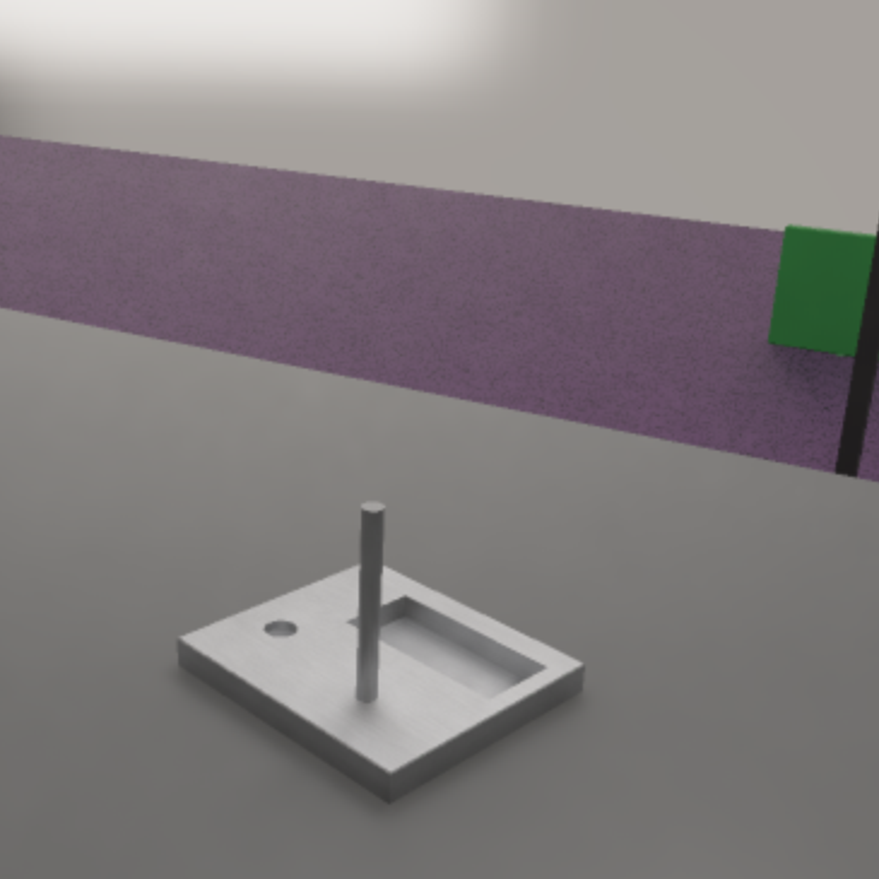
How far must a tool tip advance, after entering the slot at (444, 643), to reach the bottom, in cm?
About 0.9cm.

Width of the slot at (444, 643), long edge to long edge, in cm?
About 2.9cm.

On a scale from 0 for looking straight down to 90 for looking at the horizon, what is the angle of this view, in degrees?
About 69 deg.

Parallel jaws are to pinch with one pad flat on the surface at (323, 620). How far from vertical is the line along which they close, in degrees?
About 0 deg.

